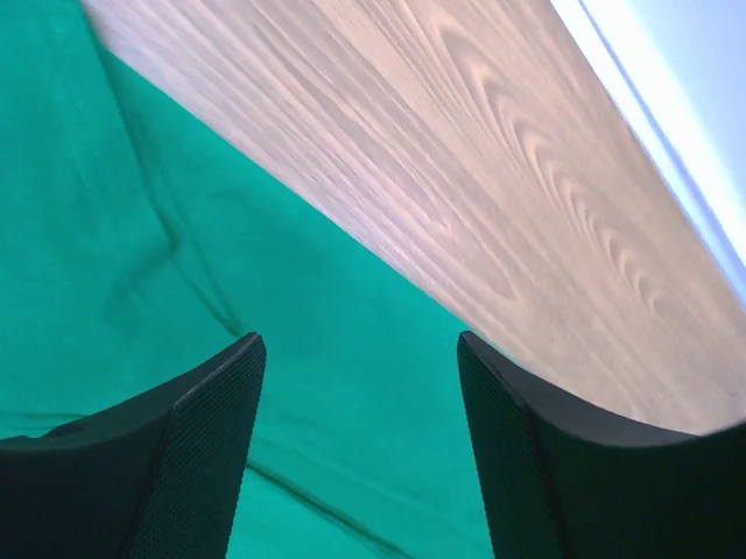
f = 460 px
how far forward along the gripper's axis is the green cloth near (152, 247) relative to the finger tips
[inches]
Roughly 2.5 inches.
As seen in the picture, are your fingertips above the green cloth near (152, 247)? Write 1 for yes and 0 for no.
0.
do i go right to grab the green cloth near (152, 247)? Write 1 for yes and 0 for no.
0
